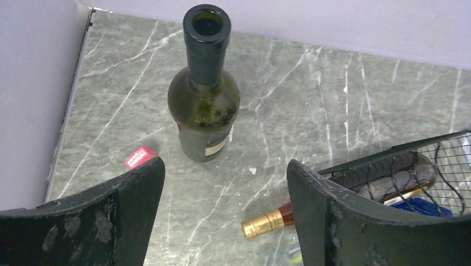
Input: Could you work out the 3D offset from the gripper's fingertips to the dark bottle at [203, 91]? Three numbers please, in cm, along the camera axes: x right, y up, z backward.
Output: (-2.0, 5.4, -5.3)
